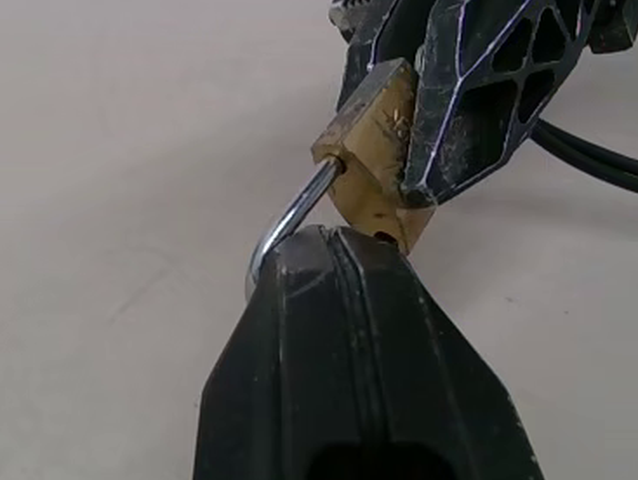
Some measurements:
### depth of the surface at [306, 310]
Answer in centimetres.
7.3

### Which is nearer to the camera, would you say: the surface at [148, 211] or the surface at [383, 213]?
surface at [383, 213]

### How much extra depth does the surface at [209, 65] have over the surface at [73, 221] in centimetres?
7.6

### Estimate depth: the surface at [395, 400]. Answer in centimetres.
6.4

